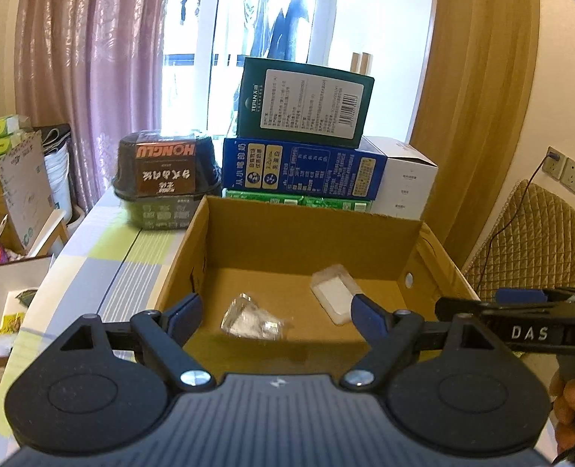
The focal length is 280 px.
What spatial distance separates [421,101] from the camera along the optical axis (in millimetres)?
596

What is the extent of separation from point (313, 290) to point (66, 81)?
156.0 cm

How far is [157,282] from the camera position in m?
0.39

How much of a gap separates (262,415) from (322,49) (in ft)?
5.19

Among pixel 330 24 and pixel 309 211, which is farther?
pixel 330 24

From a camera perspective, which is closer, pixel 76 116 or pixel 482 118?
pixel 482 118

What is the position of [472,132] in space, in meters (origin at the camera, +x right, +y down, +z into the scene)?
(0.560, -0.299, 0.666)

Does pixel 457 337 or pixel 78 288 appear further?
pixel 78 288

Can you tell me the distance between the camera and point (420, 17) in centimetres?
51.1

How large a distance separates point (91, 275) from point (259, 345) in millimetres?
338

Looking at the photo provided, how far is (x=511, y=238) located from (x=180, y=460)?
1.02 metres

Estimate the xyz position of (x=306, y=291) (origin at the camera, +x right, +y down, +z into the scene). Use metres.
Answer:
(0.029, 0.089, 0.427)

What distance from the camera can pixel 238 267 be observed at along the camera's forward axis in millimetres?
438

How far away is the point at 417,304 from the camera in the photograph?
39.1 centimetres

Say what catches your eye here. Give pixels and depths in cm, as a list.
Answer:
- green tub [160, 212]: 46.1 cm
- open cardboard box [301, 231]: 40.1 cm
- dark food tub [163, 163]: 41.1 cm
- green carton [301, 103]: 38.8 cm
- table [96, 276]: 37.1 cm

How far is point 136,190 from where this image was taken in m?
0.41

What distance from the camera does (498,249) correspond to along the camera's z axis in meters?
0.76

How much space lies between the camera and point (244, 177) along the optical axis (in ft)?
1.47
